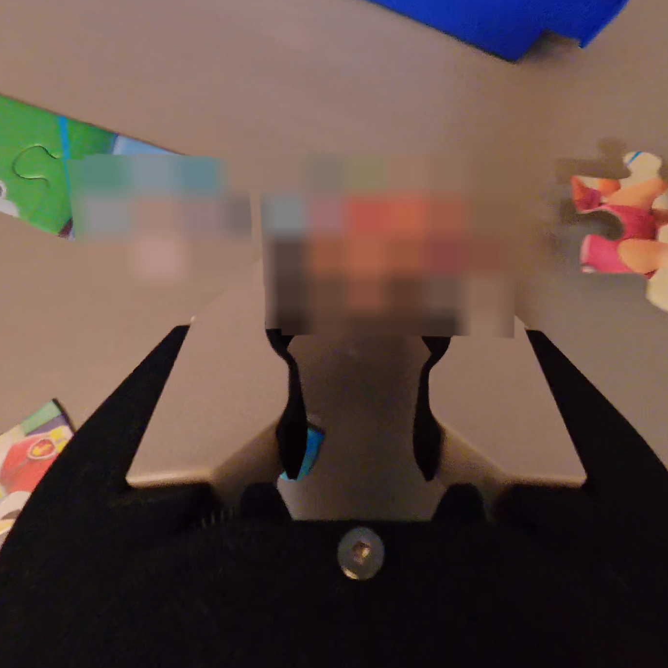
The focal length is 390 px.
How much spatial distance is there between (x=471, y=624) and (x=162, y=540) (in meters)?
0.042

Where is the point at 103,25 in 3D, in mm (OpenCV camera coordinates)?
(-96, -130, 158)

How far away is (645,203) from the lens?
13.5 cm

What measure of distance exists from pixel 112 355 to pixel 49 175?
0.243 feet

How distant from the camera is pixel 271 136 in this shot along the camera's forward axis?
16.2 cm

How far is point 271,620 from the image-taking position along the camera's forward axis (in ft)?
0.164

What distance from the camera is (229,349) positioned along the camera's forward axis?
0.297ft

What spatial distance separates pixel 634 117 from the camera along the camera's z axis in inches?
7.06

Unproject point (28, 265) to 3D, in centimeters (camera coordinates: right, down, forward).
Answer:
(-11.1, -2.7, 15.2)

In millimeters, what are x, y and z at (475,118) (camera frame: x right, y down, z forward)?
(69, -105, 171)

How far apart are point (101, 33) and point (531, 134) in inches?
7.75

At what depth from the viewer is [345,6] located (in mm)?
168

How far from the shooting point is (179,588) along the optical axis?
53 mm

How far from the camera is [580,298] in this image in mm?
172

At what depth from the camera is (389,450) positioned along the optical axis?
6.34 inches

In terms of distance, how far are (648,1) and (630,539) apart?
11.32 inches

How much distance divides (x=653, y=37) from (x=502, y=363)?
244mm
